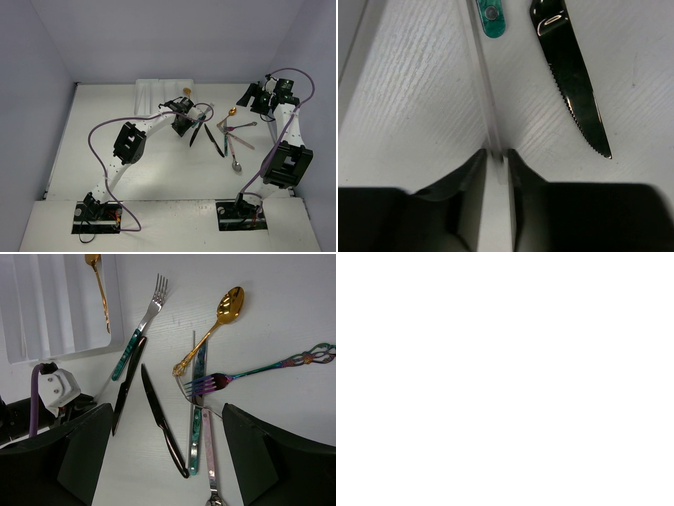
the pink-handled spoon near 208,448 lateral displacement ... Right by 2.7 inches.
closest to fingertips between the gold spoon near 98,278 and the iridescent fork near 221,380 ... The iridescent fork.
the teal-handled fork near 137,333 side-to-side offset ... Left by 2.1 inches.
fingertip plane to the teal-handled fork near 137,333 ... 8.8 inches.
